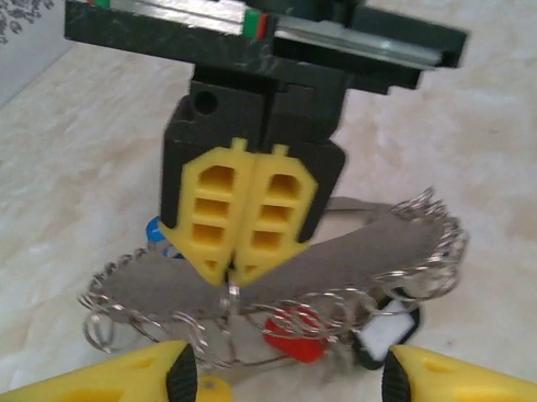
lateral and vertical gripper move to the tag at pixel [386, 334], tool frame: 4.3 centimeters to the right, then 6.0 centimeters down.
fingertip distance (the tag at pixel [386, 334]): 10.5 centimeters.
